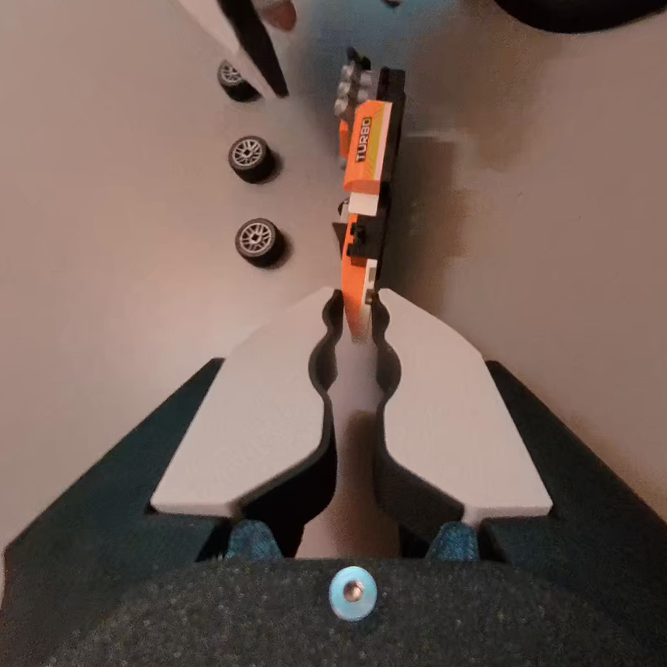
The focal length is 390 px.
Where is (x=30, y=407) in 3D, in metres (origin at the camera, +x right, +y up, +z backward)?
(-0.139, -0.033, -0.194)

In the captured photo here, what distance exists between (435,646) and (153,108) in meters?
0.264

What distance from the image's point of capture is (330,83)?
0.201 m

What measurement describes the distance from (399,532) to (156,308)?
14.5 cm

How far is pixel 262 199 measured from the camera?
19.4 centimetres

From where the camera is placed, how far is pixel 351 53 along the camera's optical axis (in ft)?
0.461

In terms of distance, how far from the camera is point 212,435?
0.251 feet

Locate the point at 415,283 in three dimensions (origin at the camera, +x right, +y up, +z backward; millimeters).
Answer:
(36, 22, -168)

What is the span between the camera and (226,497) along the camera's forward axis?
2.59 inches

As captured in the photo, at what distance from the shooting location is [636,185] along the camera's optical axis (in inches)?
6.10

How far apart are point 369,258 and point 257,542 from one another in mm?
94

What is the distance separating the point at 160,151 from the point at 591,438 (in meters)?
0.243

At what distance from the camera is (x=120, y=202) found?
212mm

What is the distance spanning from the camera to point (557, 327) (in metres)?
0.150

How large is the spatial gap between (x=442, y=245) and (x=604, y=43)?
0.126 m

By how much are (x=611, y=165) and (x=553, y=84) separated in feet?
0.161

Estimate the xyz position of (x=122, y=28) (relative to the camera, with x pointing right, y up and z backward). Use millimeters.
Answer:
(-127, 187, -244)

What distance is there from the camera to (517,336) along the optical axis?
15.3 centimetres
